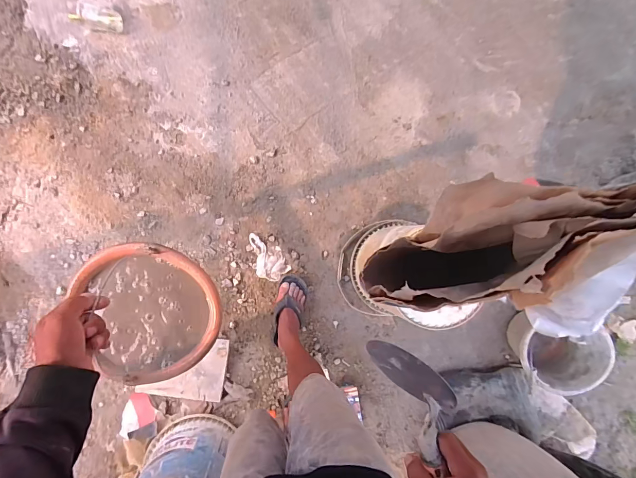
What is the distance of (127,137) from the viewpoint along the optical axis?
3.945ft

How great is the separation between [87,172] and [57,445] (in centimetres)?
110.7

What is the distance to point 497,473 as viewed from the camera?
86.1 cm

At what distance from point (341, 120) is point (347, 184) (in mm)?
238

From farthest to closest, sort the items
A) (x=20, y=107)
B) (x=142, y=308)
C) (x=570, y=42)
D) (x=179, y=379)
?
(x=570, y=42) > (x=20, y=107) > (x=179, y=379) > (x=142, y=308)

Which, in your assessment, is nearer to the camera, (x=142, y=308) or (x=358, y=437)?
(x=358, y=437)

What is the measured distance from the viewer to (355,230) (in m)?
1.194

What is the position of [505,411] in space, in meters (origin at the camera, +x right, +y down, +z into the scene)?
(0.638, 0.590, 1.143)

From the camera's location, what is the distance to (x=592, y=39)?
1357mm

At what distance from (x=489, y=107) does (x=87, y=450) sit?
1.791 meters

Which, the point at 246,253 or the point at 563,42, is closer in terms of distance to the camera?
the point at 246,253

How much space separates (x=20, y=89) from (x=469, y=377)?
1.856 meters

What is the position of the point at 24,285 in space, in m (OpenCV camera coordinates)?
(-0.977, 0.155, 1.112)

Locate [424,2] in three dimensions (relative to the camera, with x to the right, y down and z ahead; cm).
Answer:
(40.9, -90.4, 136.6)

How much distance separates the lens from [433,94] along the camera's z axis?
130.0 cm

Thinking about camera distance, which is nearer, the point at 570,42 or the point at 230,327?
the point at 230,327

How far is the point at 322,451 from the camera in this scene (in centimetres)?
53.5

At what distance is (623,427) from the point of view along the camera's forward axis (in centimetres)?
125.4

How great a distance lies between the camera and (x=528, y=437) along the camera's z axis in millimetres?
1113

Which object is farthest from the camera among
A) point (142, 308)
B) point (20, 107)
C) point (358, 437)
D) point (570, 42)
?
point (570, 42)

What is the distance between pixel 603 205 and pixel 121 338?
0.738m

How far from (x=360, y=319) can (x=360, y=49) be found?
1001 mm

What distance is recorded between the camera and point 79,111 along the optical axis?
3.974 ft
